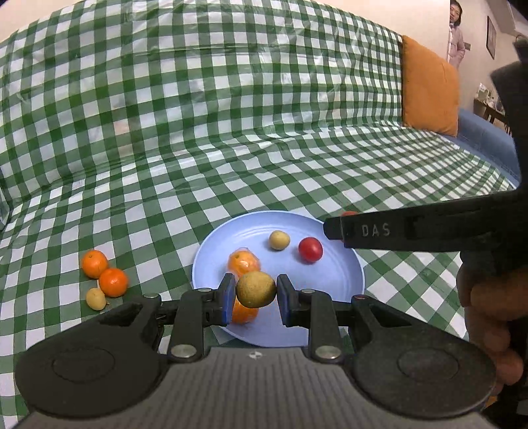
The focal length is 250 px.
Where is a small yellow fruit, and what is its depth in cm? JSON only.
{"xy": [255, 286], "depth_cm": 13.5}
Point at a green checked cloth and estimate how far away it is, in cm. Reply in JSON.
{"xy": [151, 122], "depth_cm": 47.6}
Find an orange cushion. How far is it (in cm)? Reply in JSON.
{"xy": [431, 90], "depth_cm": 77.9}
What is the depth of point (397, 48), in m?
0.721
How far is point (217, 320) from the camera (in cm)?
10.0
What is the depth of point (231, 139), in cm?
57.3
